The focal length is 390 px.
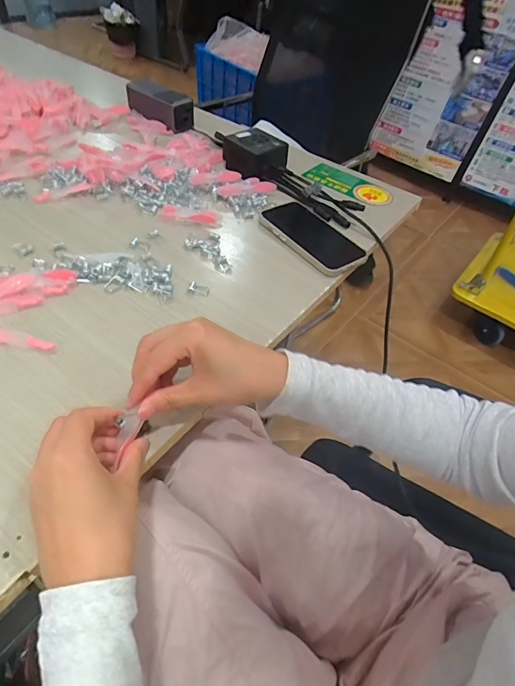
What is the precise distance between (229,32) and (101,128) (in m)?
1.746

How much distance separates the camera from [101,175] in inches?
21.21

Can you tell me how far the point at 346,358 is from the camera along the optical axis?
130.3cm

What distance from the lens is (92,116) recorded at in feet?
2.286

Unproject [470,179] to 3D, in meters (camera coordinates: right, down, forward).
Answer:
(1.109, -0.850, 2.049)

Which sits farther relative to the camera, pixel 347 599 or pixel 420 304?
pixel 420 304

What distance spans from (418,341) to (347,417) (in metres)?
1.202

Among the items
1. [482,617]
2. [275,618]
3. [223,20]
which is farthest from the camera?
[223,20]

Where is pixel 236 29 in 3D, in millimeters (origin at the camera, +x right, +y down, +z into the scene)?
(-106, -1549, 1943)

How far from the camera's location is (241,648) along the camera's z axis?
307 millimetres

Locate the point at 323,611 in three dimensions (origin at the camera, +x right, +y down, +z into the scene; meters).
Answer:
(0.065, 0.263, 0.386)

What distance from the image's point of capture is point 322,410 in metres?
0.310

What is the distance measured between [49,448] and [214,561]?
0.178m

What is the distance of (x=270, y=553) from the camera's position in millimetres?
372

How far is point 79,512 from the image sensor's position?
225 millimetres

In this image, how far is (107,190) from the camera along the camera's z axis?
1.789 feet

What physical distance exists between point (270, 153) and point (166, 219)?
0.650 ft

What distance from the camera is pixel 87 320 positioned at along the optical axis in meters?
0.389

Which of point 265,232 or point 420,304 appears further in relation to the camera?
point 420,304

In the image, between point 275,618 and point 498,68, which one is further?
point 498,68

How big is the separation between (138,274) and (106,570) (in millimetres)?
297

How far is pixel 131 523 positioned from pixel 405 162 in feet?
7.825

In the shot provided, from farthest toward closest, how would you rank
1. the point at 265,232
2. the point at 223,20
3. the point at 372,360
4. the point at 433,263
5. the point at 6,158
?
the point at 223,20 > the point at 433,263 > the point at 372,360 > the point at 6,158 > the point at 265,232
